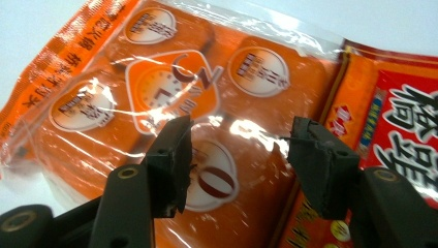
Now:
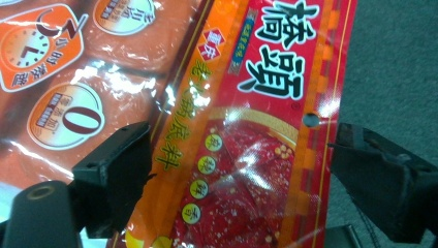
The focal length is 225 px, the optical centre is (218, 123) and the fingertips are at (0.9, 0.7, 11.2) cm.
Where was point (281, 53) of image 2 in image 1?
[416, 144]
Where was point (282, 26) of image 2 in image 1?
[414, 114]
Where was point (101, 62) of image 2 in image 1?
[235, 121]
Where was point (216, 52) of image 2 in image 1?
[344, 130]
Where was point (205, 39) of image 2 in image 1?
[334, 115]
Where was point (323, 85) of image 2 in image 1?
out of view
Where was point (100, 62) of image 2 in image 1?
[234, 121]
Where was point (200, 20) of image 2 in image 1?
[331, 93]
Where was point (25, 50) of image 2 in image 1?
[158, 91]
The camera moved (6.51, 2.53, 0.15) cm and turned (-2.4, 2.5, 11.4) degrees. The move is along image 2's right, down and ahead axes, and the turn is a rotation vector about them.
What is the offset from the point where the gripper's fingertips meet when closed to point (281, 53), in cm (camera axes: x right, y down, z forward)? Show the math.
Match in image 1: (416, 144)
Lens distortion: small
Corrected for the turn = (416, 144) rotated by (2.4, -2.5, -11.4) degrees = (399, 97)
Parallax in x = 399 - 281 = 118 px
Pixels from centre = 399 - 218 = 181 px
Depth = (focal length * move right - pixels from centre * move ahead) / parallax = (225 * 6.51 - 181 * 0.15) / 118 = (1464.75 - 27.15) / 118 = 1437.6 / 118 = 12.2 cm
Right of the camera = (x - centre x) * depth / focal length = (281 - 218) * 12.2 / 225 = 3.4 cm
Down from the camera = (y - centre y) * depth / focal length = (53 - 123) * 12.2 / 225 = -3.8 cm
Offset = (right, down, depth) - fingertips = (3.4, -3.8, 12.2) - (0.9, 0.7, 11.2) = (2.5, -4.5, 1.0) cm
Would the fingertips close on that exact spot? no
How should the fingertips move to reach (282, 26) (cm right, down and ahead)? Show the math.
Match in image 1: (414, 114)
Lens distortion: small
Corrected for the turn = (414, 114) rotated by (2.4, -2.5, -11.4) degrees = (392, 69)
Parallax in x = 392 - 282 = 110 px
Pixels from centre = 392 - 218 = 174 px
Depth = (focal length * move right - pixels from centre * move ahead) / parallax = (225 * 6.51 - 174 * 0.15) / 110 = (1464.75 - 26.1) / 110 = 1438.65 / 110 = 13.1 cm
Right of the camera = (x - centre x) * depth / focal length = (282 - 218) * 13.1 / 225 = 3.7 cm
Down from the camera = (y - centre y) * depth / focal length = (26 - 123) * 13.1 / 225 = -5.6 cm
Offset = (right, down, depth) - fingertips = (3.7, -5.6, 13.1) - (0.9, 0.7, 11.2) = (2.8, -6.3, 1.9) cm
Would the fingertips close on that exact spot? no
